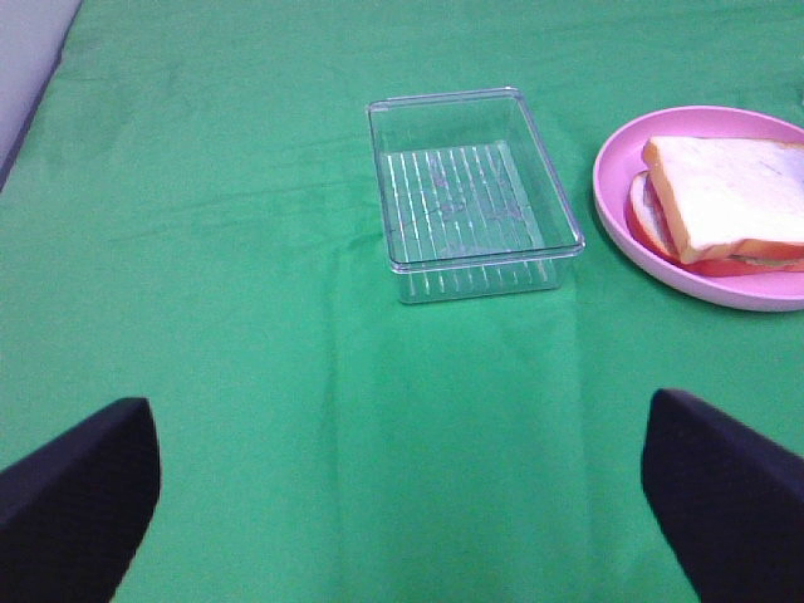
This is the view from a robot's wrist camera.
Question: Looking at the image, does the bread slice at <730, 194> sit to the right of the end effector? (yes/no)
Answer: Yes

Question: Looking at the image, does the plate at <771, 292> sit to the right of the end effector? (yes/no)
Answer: Yes

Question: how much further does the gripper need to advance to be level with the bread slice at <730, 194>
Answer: 36.1 cm

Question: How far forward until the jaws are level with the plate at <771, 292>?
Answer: 30.0 cm

